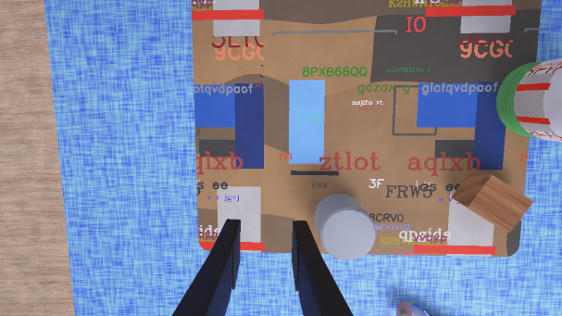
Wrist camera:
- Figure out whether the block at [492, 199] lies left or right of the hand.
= right
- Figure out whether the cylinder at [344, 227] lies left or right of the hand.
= right
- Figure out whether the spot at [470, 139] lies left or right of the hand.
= right
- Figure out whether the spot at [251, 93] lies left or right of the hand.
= left
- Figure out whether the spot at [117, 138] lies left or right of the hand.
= left
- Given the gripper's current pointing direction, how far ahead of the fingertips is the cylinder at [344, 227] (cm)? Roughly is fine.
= 7
